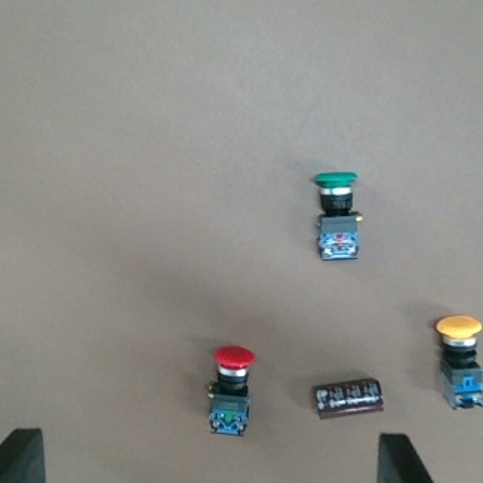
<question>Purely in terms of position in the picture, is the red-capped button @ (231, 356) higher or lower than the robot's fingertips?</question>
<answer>higher</answer>
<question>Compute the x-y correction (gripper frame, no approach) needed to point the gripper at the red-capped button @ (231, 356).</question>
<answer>0.3 inches left and 3.6 inches down</answer>
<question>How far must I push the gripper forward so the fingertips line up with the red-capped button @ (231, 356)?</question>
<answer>approximately 14.2 inches</answer>
